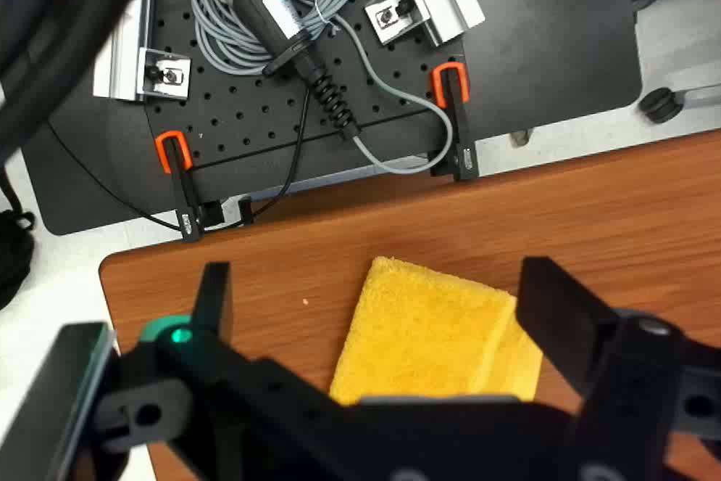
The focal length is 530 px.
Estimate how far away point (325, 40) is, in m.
0.50
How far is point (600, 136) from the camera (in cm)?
122.6
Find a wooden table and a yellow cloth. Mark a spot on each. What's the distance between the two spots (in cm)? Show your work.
Wooden table: pixel (656, 227), depth ≈ 48.7 cm
Yellow cloth: pixel (430, 336), depth ≈ 49.3 cm
Offset in the image plane ≈ 22.8 cm
Depth offset = 49.3 - 48.7 = 0.6 cm
Distance = sqrt(offset in the image plane^2 + depth offset^2) = sqrt(22.8^2 + 0.6^2) = 22.8 cm
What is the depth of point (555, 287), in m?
0.14
